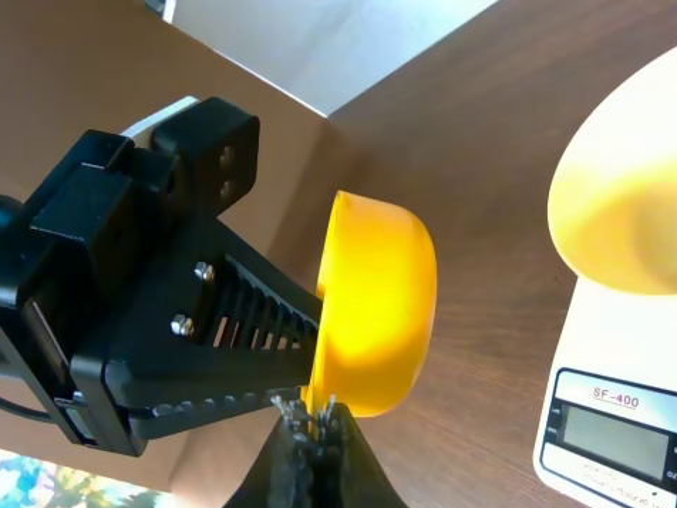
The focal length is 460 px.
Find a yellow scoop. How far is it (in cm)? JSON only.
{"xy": [379, 269], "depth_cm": 11.6}
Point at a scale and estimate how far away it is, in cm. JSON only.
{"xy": [660, 436], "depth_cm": 20.2}
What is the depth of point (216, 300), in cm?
15.3
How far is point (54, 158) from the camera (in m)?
0.800
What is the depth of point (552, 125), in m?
0.381
